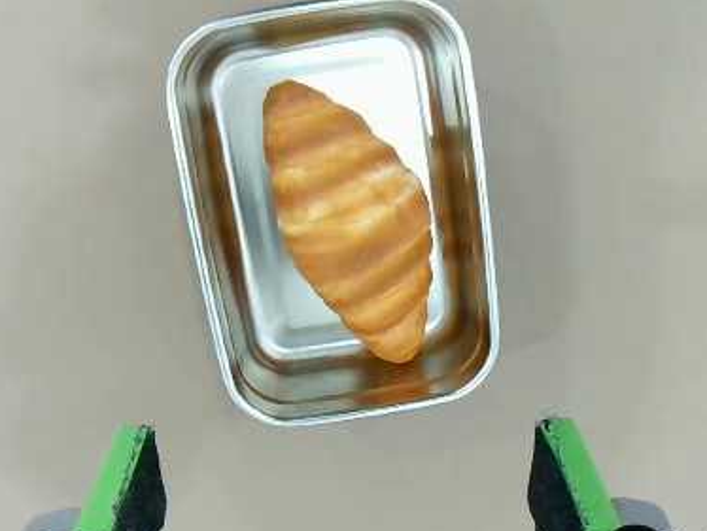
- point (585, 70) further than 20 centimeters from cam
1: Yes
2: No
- 1: Yes
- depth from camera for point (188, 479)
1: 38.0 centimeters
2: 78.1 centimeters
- 1: 38.0 centimeters
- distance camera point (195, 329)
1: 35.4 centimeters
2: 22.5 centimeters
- 1: 35.4 centimeters
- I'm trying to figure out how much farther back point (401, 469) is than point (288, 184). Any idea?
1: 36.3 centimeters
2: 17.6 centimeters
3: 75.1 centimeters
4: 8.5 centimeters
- 4: 8.5 centimeters
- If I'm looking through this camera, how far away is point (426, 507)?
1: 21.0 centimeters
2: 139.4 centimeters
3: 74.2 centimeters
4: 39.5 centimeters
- 4: 39.5 centimeters
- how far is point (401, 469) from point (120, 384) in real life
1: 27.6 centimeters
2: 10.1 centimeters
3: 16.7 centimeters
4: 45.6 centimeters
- 3: 16.7 centimeters
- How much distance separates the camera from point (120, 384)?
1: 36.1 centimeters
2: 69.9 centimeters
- 1: 36.1 centimeters
